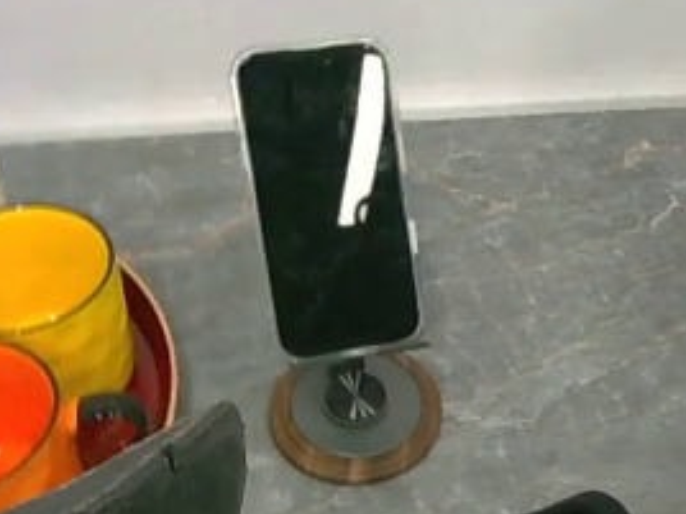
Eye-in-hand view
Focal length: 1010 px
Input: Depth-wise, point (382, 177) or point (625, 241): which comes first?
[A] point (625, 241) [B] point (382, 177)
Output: [B]
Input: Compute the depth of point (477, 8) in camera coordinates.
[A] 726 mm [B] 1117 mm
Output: [A]
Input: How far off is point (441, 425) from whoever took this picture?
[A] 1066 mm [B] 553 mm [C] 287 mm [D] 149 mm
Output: [B]
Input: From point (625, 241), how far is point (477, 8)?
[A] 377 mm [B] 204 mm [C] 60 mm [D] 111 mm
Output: [B]
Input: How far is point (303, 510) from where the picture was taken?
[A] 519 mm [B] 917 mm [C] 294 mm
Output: [A]
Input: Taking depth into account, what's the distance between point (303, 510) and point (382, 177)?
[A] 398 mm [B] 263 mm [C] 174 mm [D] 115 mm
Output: [C]
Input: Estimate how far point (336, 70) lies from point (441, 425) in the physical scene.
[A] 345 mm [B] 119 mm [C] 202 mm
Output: [C]
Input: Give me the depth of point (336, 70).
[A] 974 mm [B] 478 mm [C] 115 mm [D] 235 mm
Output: [B]
